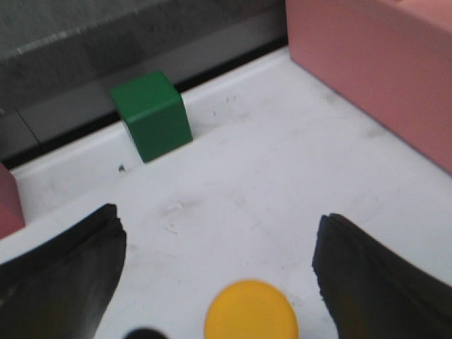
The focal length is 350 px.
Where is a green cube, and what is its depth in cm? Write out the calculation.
Position in the image: (150, 104)
Endpoints: (137, 78), (172, 150)
Size in pixels = √((172 − 137)² + (150 − 78)²) = 80 px
True size ≈ 6.9 cm
Distance = focal length × true size / size in pixels = 350 × 6.9 / 80 = 30.2 cm
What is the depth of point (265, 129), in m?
0.317
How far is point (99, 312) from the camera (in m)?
0.099
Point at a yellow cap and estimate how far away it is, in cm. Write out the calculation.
Position in the image: (250, 310)
Endpoints: (209, 309), (292, 309)
Size in pixels = 292 − 209 = 83 px
True size ≈ 3.4 cm
Distance = focal length × true size / size in pixels = 350 × 3.4 / 83 = 14.3 cm
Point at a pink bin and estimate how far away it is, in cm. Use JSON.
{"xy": [382, 52], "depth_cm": 25.6}
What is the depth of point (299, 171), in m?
0.280
